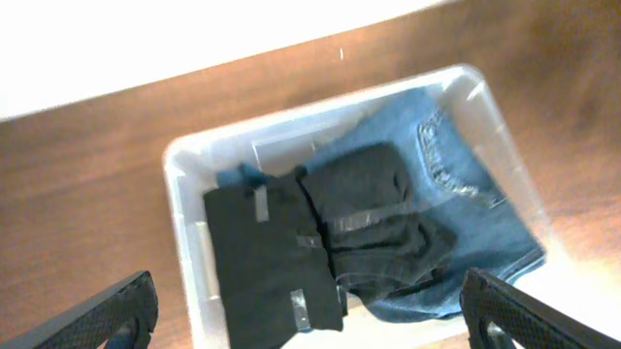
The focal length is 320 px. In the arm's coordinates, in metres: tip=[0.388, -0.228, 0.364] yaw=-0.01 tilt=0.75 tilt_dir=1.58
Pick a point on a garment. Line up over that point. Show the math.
Garment: pixel (273, 268)
Where the gripper would land: (313, 274)
Gap right in the picture ~ -0.042 m
Gap up in the picture ~ 0.007 m
Picture right, in the arm's axes = (cos(yaw), sin(yaw)) = (cos(-0.01), sin(-0.01)) = (1.000, -0.010)
Picture up, in the arm's axes = (-sin(yaw), cos(yaw)) = (0.010, 1.000)
Move = gap right * picture right + gap up * picture up = -0.042 * (1.000, -0.010) + 0.007 * (0.010, 1.000) = (-0.042, 0.007) m
Target = tip + move = (0.388, -0.228) + (-0.042, 0.007) = (0.346, -0.221) m
Distance to move = sqrt((-0.042)**2 + 0.007**2) = 0.043 m
Lined up before the move (within 0.02 m)? 0.043 >= 0.02, so no
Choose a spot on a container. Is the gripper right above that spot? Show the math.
Container: pixel (273, 141)
Where the gripper would land: (313, 274)
Gap right in the picture ~ -0.054 m
Gap up in the picture ~ 0.164 m
Picture right, in the arm's axes = (cos(yaw), sin(yaw)) = (cos(-0.01), sin(-0.01)) = (1.000, -0.010)
Picture up, in the arm's axes = (-sin(yaw), cos(yaw)) = (0.010, 1.000)
Move = gap right * picture right + gap up * picture up = -0.054 * (1.000, -0.010) + 0.164 * (0.010, 1.000) = (-0.052, 0.165) m
Target = tip + move = (0.388, -0.228) + (-0.052, 0.165) = (0.336, -0.063) m
Distance to move = sqrt((-0.052)**2 + 0.165**2) = 0.173 m
Lined up (within 0.02 m)? 0.173 >= 0.02, so no
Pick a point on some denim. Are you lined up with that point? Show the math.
Denim: pixel (458, 198)
Where the gripper would land: (313, 274)
Gap right in the picture ~ 0.160 m
Gap up in the picture ~ 0.082 m
Picture right, in the arm's axes = (cos(yaw), sin(yaw)) = (cos(-0.01), sin(-0.01)) = (1.000, -0.010)
Picture up, in the arm's axes = (-sin(yaw), cos(yaw)) = (0.010, 1.000)
Move = gap right * picture right + gap up * picture up = 0.160 * (1.000, -0.010) + 0.082 * (0.010, 1.000) = (0.161, 0.080) m
Target = tip + move = (0.388, -0.228) + (0.161, 0.080) = (0.549, -0.148) m
Distance to move = sqrt(0.161**2 + 0.080**2) = 0.180 m
Lined up (within 0.02 m)? 0.180 >= 0.02, so no
